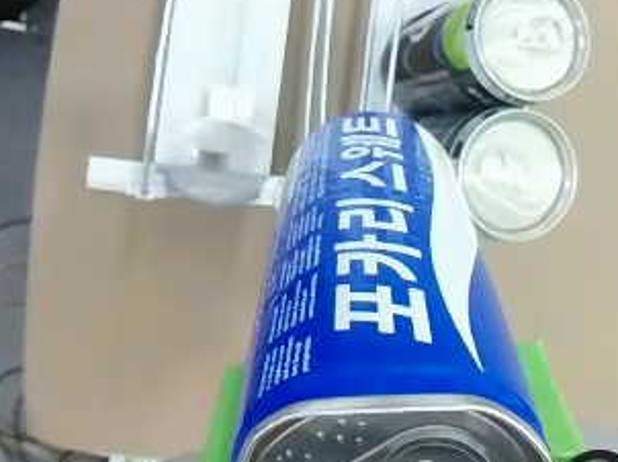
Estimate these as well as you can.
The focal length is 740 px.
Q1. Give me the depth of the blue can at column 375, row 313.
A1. The blue can at column 375, row 313 sits about 11.9 cm away.

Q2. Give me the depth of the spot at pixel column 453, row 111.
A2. The spot at pixel column 453, row 111 sits about 34.7 cm away.

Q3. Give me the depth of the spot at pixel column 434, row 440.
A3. The spot at pixel column 434, row 440 sits about 10.4 cm away.

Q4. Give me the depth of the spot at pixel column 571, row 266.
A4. The spot at pixel column 571, row 266 sits about 46.2 cm away.

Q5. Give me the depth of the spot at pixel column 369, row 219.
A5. The spot at pixel column 369, row 219 sits about 14.5 cm away.

